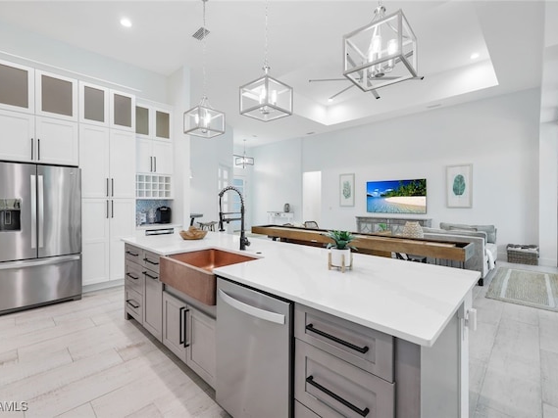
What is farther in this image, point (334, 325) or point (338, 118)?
point (338, 118)

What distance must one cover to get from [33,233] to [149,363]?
7.47 feet

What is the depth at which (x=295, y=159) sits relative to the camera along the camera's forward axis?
379 inches

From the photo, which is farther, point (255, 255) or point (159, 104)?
point (159, 104)

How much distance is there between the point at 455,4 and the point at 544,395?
4.27 meters

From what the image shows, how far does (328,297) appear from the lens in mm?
1152

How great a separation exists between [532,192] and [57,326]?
7.92 meters

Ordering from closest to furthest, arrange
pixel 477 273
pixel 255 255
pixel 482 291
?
pixel 477 273
pixel 255 255
pixel 482 291

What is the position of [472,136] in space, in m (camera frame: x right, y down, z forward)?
(4.22, -1.59, 6.04)

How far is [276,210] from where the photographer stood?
33.8 ft

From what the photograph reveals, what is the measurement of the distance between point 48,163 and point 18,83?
957 millimetres

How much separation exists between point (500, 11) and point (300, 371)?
4007mm

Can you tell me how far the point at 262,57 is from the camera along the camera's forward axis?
14.1ft

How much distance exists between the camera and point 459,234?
445cm

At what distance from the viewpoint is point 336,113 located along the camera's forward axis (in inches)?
295

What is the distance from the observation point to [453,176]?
6.27 metres

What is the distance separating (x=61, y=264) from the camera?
3334mm

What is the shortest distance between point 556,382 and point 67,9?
233 inches

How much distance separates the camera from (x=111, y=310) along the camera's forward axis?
3.18m

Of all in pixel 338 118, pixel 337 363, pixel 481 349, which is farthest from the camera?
pixel 338 118

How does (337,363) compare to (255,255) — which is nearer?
(337,363)

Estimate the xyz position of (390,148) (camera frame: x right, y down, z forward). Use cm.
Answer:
(294, -160, 723)

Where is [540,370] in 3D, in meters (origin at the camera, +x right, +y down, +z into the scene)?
(2.02, 1.25, 2.14)
